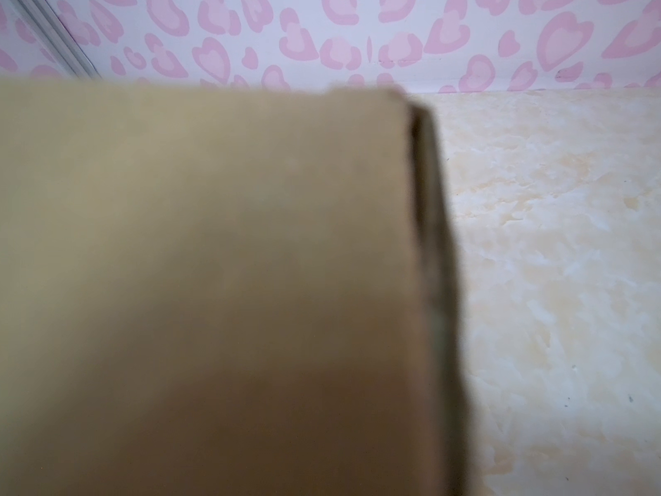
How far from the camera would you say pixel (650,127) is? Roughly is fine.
357 mm
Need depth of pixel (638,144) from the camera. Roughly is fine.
344 mm
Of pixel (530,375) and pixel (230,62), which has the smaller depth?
pixel (530,375)
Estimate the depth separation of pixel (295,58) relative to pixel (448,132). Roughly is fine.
106 mm
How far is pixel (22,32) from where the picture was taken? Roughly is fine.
541 mm
